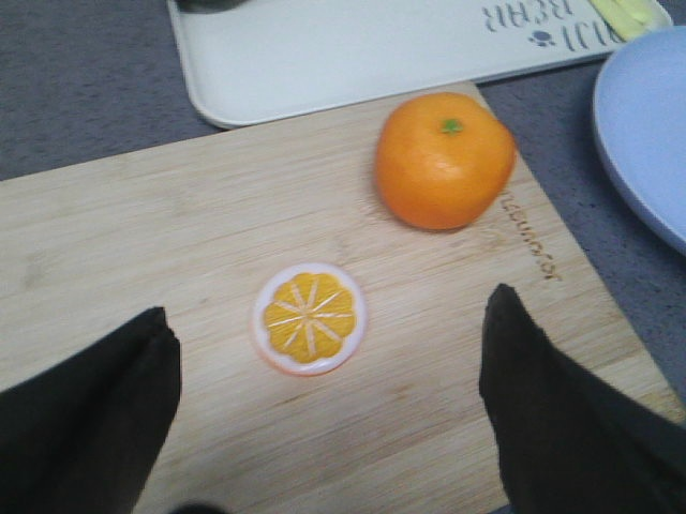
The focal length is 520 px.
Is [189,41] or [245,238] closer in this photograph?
[245,238]

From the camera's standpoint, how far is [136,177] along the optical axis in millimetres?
298

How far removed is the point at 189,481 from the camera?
0.22 m

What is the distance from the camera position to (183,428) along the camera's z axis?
0.762 feet

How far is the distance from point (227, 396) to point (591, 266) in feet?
0.67

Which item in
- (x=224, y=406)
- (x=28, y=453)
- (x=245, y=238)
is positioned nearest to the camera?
(x=28, y=453)

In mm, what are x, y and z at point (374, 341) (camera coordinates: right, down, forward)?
(15, 53, 259)

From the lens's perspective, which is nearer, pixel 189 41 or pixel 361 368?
pixel 361 368

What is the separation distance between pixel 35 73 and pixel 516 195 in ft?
1.06

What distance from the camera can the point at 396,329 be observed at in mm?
263

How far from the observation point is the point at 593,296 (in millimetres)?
281

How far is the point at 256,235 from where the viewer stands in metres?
0.28

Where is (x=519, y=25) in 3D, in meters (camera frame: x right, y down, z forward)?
(0.138, -0.163, 0.416)

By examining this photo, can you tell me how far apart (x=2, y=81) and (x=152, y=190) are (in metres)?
0.15

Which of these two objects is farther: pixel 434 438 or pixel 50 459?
pixel 434 438

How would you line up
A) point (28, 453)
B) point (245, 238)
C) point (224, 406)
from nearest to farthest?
point (28, 453) → point (224, 406) → point (245, 238)

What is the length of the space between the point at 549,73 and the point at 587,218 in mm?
130

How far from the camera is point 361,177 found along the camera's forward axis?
312mm

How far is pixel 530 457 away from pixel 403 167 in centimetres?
18.5

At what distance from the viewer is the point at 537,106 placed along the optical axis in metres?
0.38

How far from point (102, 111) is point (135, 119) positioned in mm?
22

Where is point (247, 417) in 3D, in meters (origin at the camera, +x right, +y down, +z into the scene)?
(-0.043, 0.082, 0.237)

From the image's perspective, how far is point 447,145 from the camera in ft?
0.85
